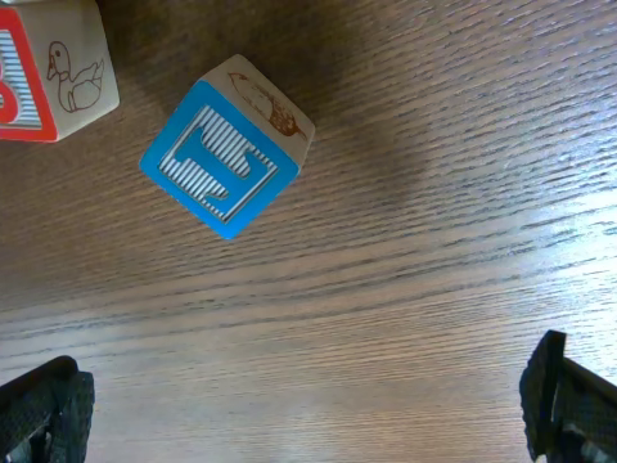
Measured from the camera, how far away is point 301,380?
0.602 ft

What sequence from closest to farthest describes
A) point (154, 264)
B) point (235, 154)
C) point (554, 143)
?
1. point (235, 154)
2. point (554, 143)
3. point (154, 264)

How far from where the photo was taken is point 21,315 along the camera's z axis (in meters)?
0.189

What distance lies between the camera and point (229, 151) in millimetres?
94

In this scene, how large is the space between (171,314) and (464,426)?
136 mm

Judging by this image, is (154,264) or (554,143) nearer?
(554,143)

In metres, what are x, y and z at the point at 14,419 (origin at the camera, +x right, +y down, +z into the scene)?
(-0.050, 0.032, 0.068)

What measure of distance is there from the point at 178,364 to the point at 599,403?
6.49 inches

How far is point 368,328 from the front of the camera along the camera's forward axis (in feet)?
0.528

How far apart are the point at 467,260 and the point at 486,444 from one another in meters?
0.103

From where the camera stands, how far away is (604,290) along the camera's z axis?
0.137 meters

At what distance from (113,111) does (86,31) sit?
0.027m

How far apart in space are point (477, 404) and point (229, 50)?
16.4cm

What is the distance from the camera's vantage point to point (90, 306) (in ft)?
0.584

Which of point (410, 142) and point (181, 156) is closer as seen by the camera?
point (181, 156)

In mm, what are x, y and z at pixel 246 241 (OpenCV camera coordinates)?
(-22, 3, 147)

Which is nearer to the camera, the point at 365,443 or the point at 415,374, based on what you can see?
the point at 415,374

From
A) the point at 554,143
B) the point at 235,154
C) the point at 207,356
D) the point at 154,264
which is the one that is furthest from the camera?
the point at 207,356

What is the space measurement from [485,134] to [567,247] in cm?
4.7

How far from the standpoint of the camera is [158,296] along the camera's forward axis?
6.62 inches

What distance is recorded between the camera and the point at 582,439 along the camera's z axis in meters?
0.076

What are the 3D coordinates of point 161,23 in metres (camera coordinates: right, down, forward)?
(-0.040, -0.057, 0.111)

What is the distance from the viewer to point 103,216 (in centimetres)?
15.0
